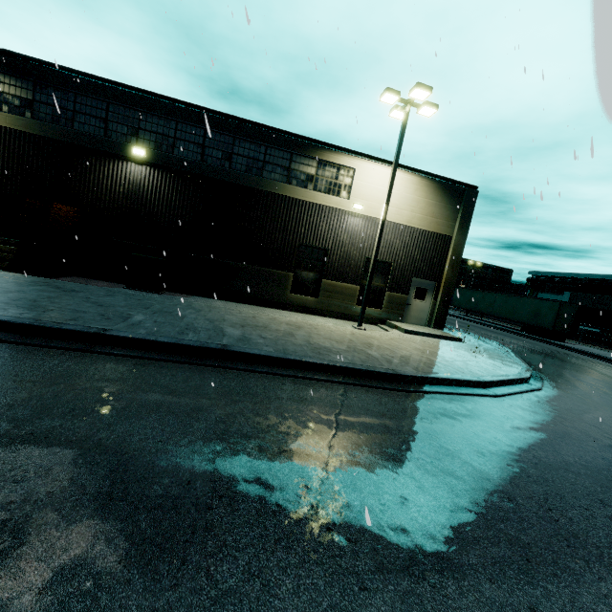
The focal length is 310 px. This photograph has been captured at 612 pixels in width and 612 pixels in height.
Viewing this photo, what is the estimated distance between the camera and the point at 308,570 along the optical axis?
236 cm

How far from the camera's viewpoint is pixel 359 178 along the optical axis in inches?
583

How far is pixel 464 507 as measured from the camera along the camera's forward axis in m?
3.47

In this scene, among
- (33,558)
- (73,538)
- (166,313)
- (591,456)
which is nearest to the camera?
(33,558)

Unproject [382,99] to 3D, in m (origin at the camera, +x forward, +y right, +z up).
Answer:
(12.99, 3.23, 8.75)

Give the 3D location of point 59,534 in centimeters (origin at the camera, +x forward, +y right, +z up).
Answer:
(226, -182, -168)

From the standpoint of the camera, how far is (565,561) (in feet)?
9.82

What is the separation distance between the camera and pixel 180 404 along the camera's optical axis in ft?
14.4

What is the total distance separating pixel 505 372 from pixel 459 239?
8328mm

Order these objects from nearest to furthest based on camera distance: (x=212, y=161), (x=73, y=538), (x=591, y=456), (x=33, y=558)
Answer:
(x=33, y=558), (x=73, y=538), (x=591, y=456), (x=212, y=161)

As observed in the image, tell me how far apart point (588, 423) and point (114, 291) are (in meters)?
14.1

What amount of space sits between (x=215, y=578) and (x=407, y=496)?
2.21 m

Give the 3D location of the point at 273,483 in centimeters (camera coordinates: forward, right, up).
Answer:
(321, -35, -186)

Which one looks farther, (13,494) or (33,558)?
(13,494)

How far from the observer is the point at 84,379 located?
15.1ft

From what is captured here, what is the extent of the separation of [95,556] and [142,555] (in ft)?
1.00

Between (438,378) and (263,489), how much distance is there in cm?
603

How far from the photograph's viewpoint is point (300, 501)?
3.04m

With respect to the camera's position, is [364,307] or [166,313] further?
[364,307]

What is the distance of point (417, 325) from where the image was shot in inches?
654

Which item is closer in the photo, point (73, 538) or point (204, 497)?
point (73, 538)

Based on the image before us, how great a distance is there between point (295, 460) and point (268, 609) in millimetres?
1648

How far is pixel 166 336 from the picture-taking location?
657 centimetres
